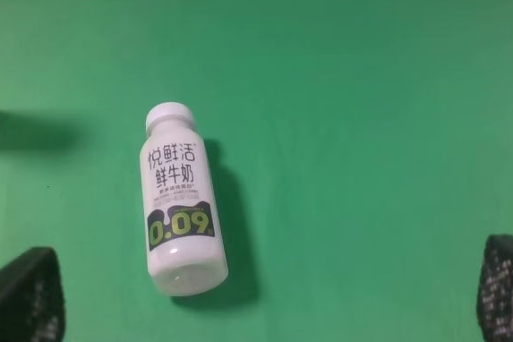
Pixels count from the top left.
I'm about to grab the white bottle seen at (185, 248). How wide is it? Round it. Roughly 5 centimeters.
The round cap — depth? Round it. Roughly 44 centimeters.
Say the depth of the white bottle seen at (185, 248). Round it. Roughly 35 centimeters.
